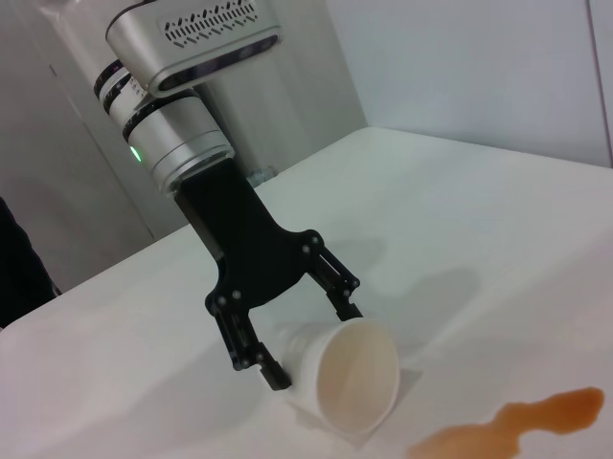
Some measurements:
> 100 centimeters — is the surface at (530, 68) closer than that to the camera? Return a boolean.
true
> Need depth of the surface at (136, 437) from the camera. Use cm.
~46.9 centimeters
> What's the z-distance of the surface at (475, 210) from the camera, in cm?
~58.9 centimeters
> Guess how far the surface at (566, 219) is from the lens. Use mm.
~520 millimeters
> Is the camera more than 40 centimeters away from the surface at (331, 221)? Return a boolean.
true
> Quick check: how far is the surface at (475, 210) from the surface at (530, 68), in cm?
~15.1 centimeters
